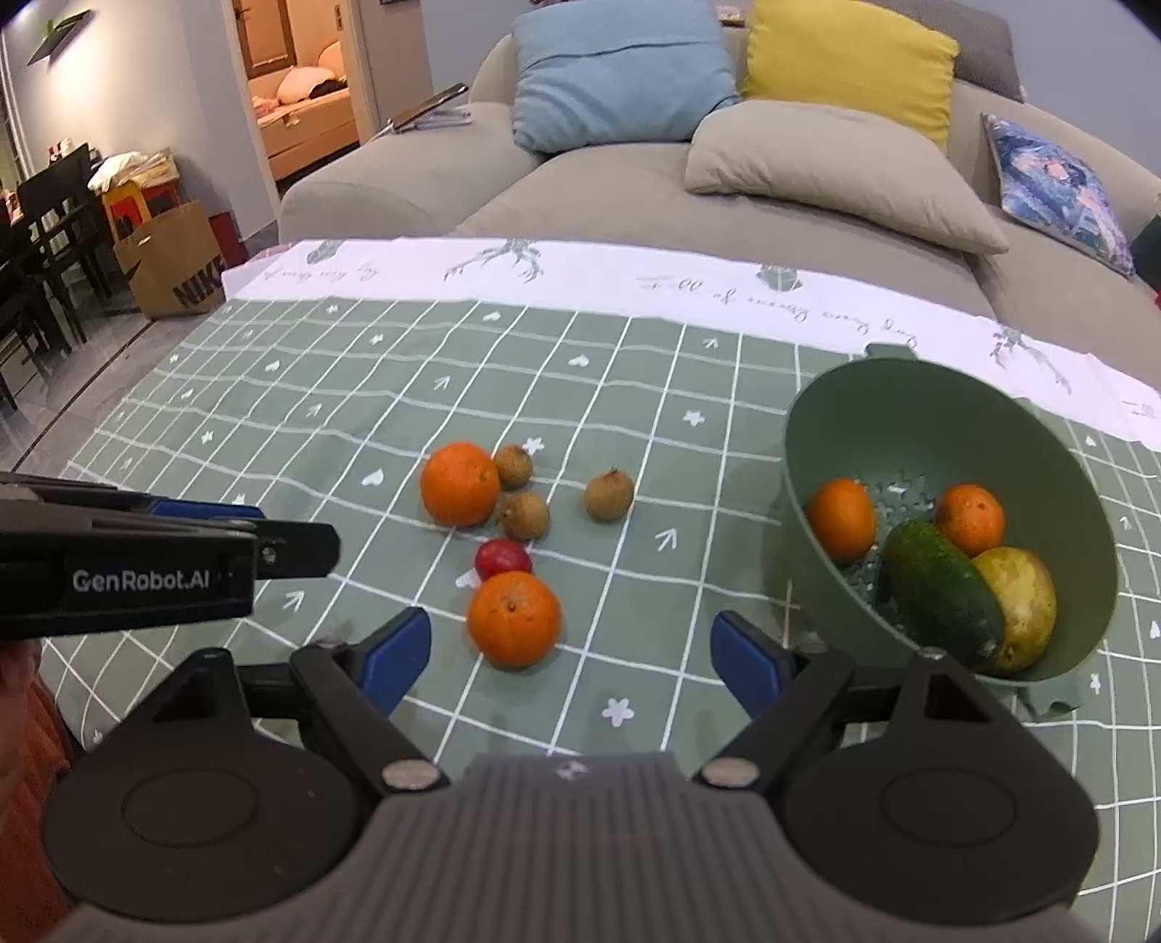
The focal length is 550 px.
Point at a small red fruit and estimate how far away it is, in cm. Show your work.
Position in the image: (498, 555)
Opposite edges: (474, 562), (528, 553)
Apparent size = √((528 − 474)² + (562 − 553)²) = 55 px
Real size ≈ 2.7 cm
Distance = focal length × real size ÷ apparent size = 550 × 2.7 ÷ 55 = 27.0 cm
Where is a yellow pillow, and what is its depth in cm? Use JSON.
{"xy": [816, 70], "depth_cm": 72.3}
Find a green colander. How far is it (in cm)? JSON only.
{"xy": [908, 427], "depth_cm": 28.3}
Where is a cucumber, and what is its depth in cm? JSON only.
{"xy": [945, 607], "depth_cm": 15.6}
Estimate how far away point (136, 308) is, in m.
1.772
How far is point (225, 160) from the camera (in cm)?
152.6
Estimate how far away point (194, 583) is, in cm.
9.3
